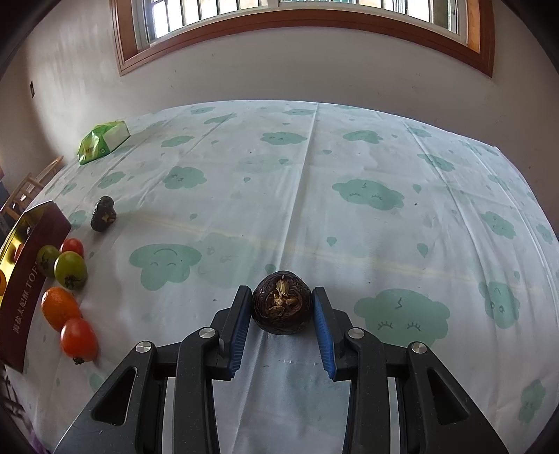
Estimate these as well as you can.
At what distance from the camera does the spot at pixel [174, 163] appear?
Roughly 258 mm.

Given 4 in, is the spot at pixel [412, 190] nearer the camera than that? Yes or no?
No.

